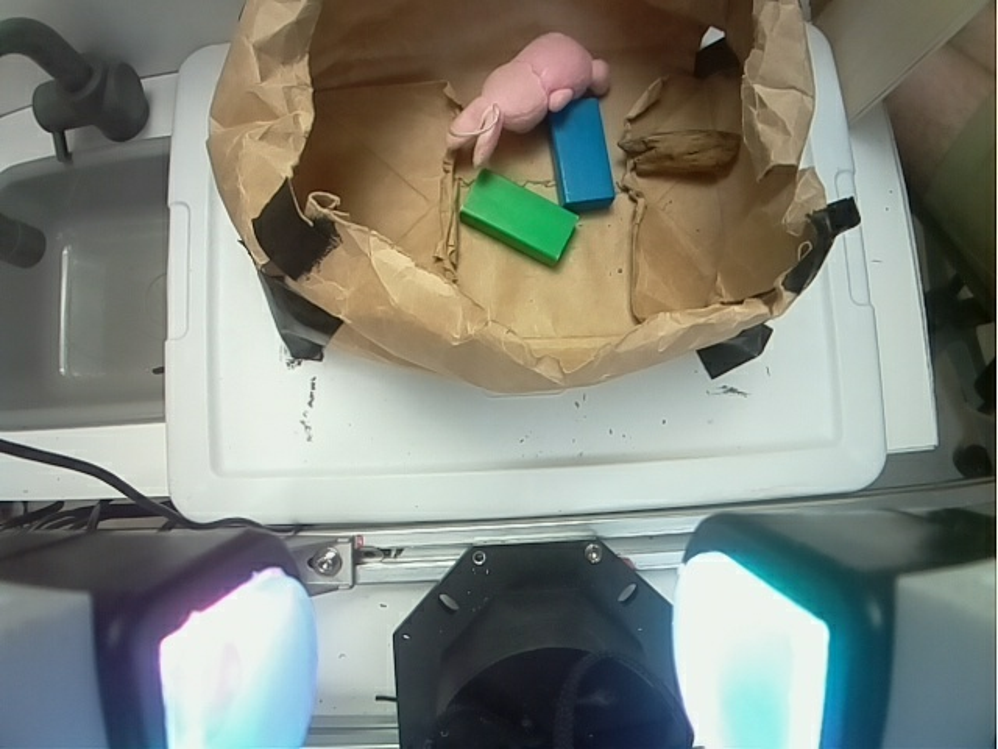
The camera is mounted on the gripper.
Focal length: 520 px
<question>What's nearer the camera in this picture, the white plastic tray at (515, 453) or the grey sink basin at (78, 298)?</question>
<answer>The white plastic tray.</answer>
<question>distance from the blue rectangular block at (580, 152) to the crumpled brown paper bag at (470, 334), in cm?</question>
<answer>17.5 centimeters.</answer>
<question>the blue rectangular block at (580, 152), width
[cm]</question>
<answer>3.1 centimeters.</answer>
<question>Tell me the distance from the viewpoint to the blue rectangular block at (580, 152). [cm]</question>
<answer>28.5 centimeters.</answer>
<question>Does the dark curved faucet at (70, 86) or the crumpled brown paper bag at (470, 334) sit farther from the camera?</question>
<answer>The dark curved faucet.</answer>
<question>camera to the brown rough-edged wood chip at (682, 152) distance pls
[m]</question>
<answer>0.277 meters.</answer>
